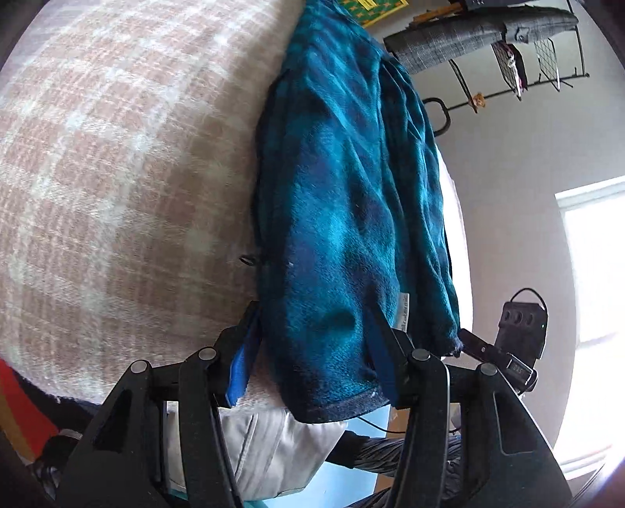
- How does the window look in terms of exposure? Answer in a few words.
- Very bright and overexposed
- How far back from the lens is the pink checked blanket located at (x=116, y=176)?
- approx. 8.3 cm
- How do the spot at (x=215, y=292) and the white label located at (x=404, y=312) compare, which is closer to the camera?
- the spot at (x=215, y=292)
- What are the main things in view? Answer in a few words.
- Gripper, fabrics, wall rack, window
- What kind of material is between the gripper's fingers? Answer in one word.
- Fabric
